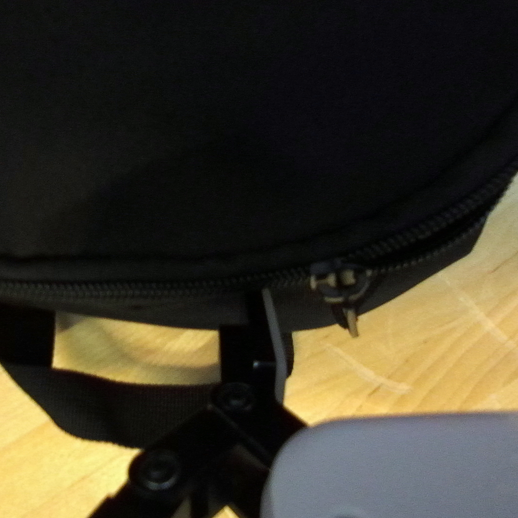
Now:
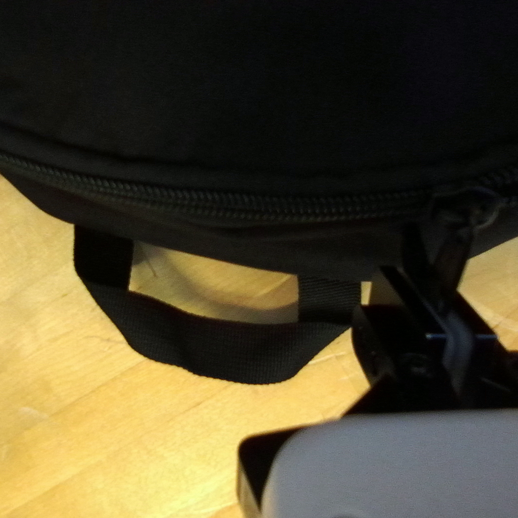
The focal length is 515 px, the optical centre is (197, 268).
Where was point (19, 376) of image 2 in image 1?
out of view
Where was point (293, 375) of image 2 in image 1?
hidden
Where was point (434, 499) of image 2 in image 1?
on the gripper
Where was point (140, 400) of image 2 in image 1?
[24, 477]
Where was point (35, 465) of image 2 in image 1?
out of view
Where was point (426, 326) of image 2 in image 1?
on the gripper
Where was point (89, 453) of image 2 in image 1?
out of view
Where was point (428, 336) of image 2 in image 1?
on the gripper
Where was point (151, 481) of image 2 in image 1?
out of view
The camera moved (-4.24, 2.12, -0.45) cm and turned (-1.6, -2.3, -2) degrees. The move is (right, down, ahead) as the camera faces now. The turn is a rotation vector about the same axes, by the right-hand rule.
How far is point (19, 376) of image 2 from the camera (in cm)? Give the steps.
Match in image 1: out of view, so can't triangulate
Depth by eye ≈ 23.6 cm
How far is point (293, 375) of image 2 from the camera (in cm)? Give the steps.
Match in image 1: hidden, so can't triangulate
Depth by eye ≈ 20.9 cm
